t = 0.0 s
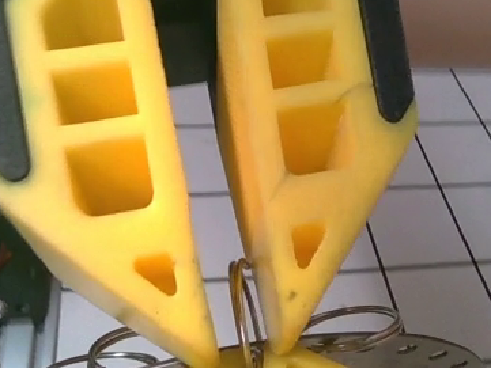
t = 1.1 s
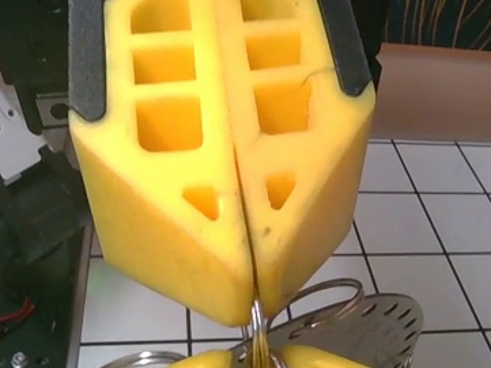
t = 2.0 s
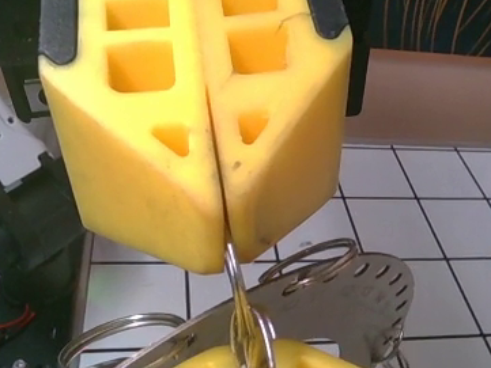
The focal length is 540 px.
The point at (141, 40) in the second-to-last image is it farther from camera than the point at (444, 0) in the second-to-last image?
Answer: No
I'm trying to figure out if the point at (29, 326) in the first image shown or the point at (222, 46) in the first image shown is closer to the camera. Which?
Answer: The point at (222, 46) in the first image shown
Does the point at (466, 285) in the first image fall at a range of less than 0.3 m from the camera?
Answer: No
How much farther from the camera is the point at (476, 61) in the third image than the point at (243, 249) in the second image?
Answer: 0.703 m
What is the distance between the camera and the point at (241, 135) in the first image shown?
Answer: Approximately 0.081 m
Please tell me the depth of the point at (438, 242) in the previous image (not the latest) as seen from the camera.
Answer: Approximately 0.634 m
